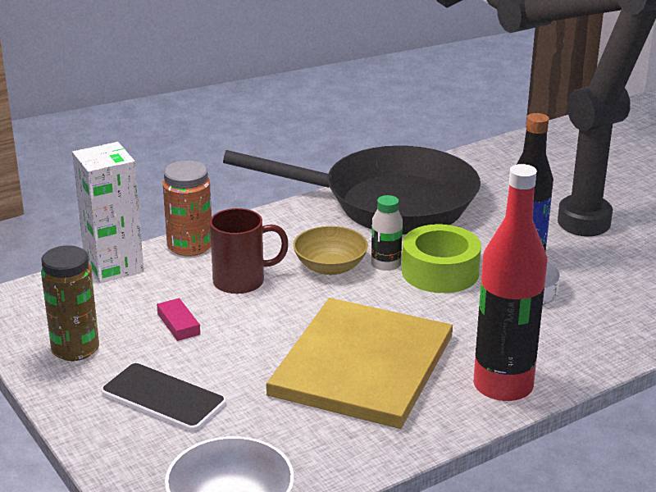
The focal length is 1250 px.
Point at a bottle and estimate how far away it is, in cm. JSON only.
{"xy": [511, 297], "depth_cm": 147.5}
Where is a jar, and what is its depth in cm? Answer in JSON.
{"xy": [70, 302], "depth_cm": 156.9}
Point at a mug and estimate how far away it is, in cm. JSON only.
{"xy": [241, 250], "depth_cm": 172.6}
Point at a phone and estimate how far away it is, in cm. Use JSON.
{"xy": [164, 396], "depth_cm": 154.4}
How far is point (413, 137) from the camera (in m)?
4.139
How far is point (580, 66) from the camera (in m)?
3.371
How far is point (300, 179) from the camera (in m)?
1.978
